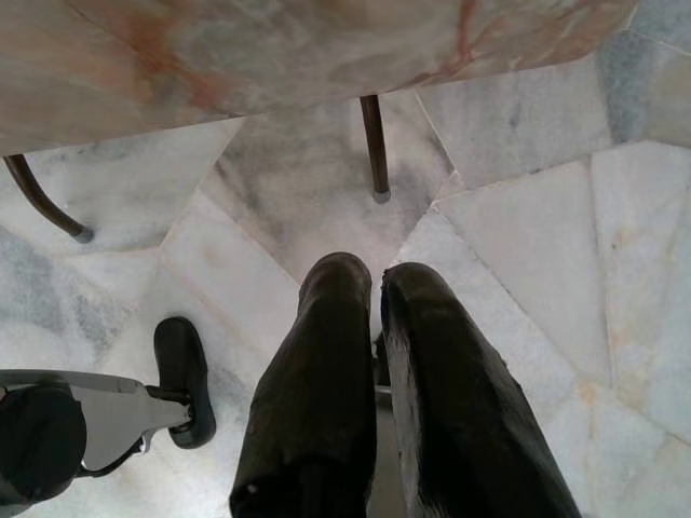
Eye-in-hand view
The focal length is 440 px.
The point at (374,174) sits 593 millimeters from the camera.
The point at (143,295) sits 673 millimeters from the camera.
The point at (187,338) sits 641 millimeters from the camera.
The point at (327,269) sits 91 millimeters from the camera.
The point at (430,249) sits 655 millimeters from the camera.
